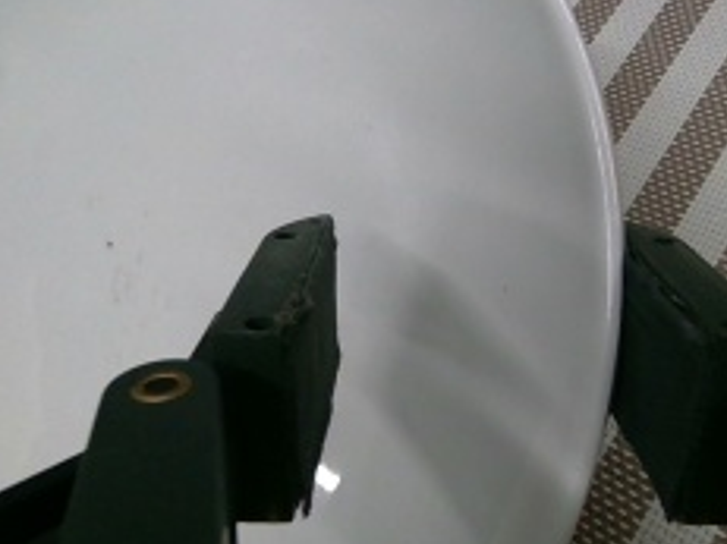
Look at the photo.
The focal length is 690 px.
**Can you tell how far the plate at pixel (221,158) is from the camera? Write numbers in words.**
seventeen centimetres

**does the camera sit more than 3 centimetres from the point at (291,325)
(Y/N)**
Y

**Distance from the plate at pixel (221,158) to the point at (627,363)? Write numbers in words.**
eleven centimetres

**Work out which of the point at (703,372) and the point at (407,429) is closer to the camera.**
the point at (703,372)

